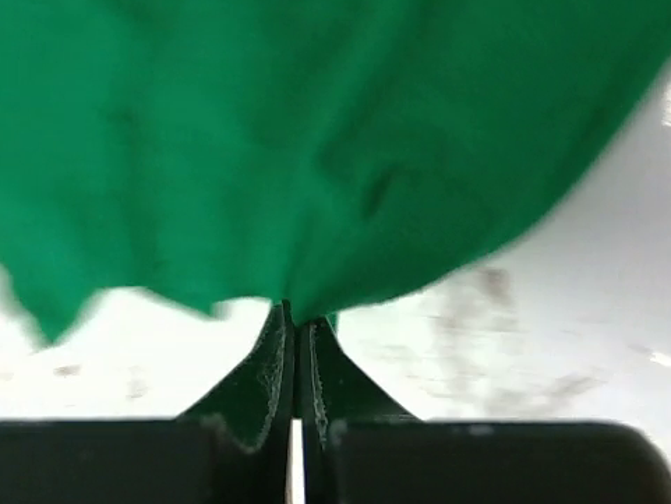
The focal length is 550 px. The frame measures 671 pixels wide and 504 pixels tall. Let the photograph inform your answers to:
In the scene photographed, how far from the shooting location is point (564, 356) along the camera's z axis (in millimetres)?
174

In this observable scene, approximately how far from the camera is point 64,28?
189mm

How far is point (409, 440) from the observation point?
3.4 cm

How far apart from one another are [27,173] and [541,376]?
22.0 cm

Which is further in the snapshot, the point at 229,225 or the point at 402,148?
the point at 229,225

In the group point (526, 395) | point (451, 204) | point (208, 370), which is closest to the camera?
point (451, 204)

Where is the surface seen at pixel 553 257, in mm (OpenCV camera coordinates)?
(63, 2, 161)

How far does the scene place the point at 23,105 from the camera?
0.706 feet

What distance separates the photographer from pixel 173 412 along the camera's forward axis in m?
0.286

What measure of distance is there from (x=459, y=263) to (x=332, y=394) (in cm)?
9.3

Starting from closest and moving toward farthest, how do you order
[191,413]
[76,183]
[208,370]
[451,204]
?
[191,413]
[451,204]
[76,183]
[208,370]

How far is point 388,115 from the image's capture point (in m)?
0.156

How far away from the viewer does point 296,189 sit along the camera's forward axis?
0.178 metres

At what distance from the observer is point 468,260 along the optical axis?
169 mm

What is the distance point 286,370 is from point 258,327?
5.11 inches

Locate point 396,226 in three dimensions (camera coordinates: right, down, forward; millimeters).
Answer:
(18, -7, 163)

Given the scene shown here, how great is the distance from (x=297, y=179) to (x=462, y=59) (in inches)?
2.45

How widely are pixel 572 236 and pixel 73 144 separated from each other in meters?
0.185

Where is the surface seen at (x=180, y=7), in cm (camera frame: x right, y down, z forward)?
(-4.9, -7.7, 16.7)

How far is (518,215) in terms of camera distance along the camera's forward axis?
0.515 feet

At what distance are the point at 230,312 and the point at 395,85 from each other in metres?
0.121

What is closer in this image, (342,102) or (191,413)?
(191,413)

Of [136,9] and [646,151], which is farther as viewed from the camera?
[136,9]
